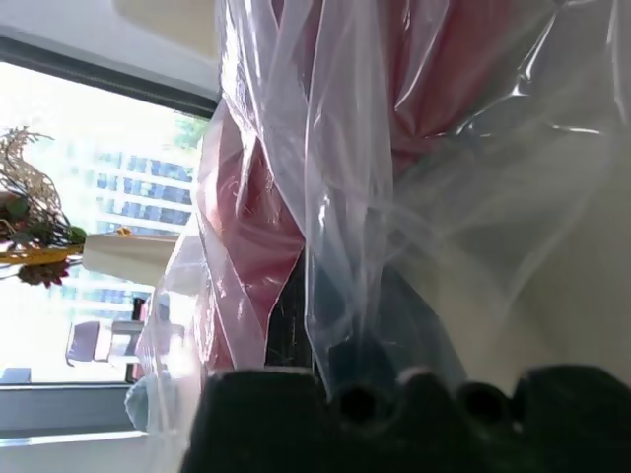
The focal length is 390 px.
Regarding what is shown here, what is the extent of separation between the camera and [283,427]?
0.175ft

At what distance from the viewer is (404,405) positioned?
0.06 m

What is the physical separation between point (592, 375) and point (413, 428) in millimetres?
31

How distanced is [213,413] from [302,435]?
1.3cm

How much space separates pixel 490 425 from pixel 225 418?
0.121 ft

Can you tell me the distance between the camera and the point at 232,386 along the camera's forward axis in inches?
2.36

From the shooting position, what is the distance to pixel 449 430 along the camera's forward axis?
52 mm

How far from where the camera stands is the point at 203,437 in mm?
53

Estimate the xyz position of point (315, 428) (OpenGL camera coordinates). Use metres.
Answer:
(0.001, -0.026, -0.053)

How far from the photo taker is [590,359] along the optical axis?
14.6 centimetres

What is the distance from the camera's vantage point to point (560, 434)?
0.167 feet

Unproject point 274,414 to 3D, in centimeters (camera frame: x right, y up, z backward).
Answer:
(-0.5, -2.5, -5.5)

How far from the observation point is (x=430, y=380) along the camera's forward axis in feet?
0.19

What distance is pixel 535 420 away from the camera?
53 mm

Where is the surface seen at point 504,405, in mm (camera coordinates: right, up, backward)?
(28, -25, -57)
